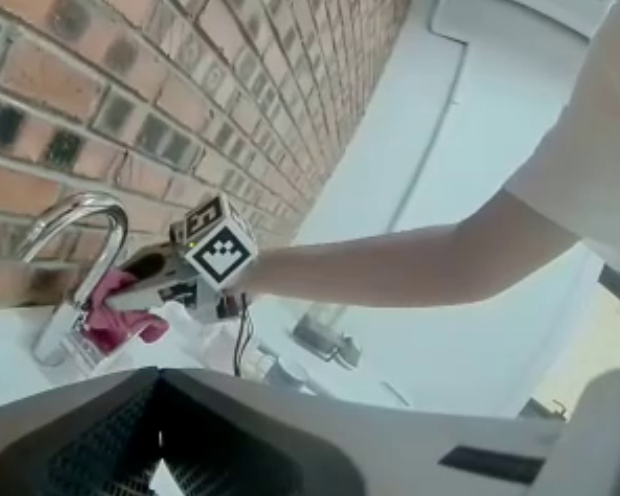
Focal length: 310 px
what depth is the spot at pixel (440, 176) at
It's 1.633 m away.
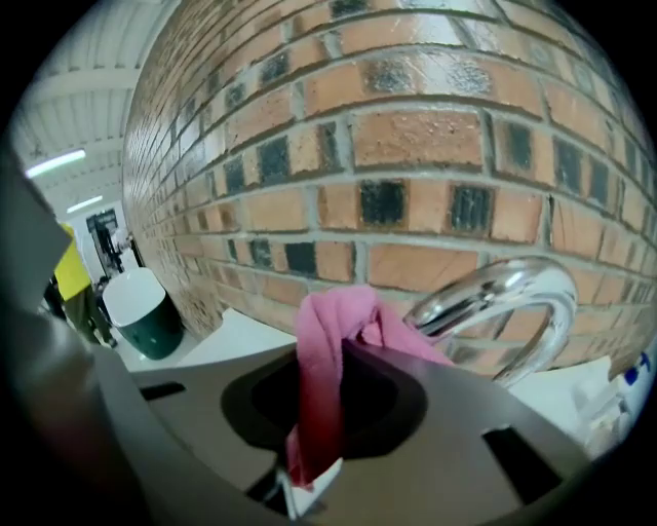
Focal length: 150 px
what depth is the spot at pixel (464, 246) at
It's 0.113 m away.
